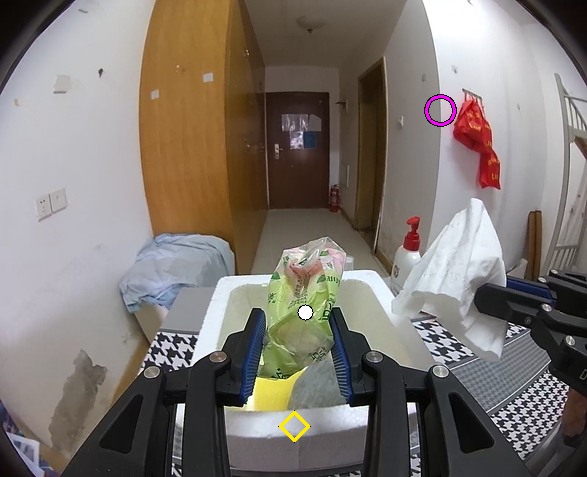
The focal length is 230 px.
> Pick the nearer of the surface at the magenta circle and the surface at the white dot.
surface at the white dot
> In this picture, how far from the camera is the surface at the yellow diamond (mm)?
100
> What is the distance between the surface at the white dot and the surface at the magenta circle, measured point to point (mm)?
1513
